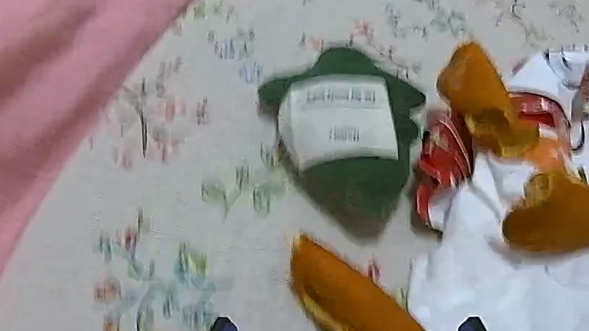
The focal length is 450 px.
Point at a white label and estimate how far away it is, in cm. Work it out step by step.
Position in the image: (329, 117)
Edge pixels: (279, 128), (391, 113)
Size in the image = √((391 - 279)² + (128 - 113)²) = 113 px
True size ≈ 3.8 cm
Distance from the camera = focal length × true size / size in the image = 450 × 3.8 / 113 = 15.1 cm
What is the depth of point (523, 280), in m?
0.138
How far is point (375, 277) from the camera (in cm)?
14.3
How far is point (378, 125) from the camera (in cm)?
14.3
